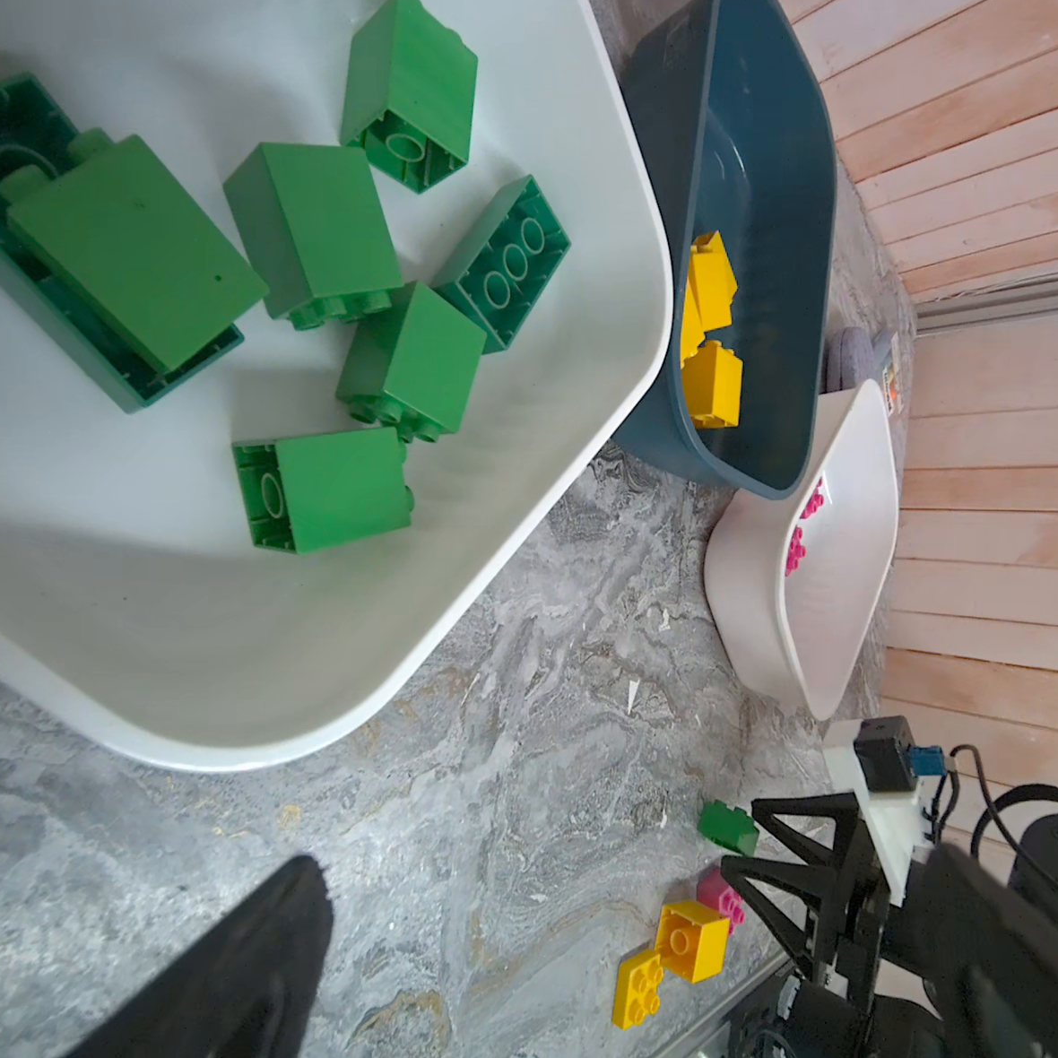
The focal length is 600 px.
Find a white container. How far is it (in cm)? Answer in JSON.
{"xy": [773, 639], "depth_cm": 38.4}
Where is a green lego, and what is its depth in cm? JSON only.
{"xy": [414, 64], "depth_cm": 19.8}
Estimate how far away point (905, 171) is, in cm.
63.6
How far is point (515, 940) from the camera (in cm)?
29.6
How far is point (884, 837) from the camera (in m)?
0.335
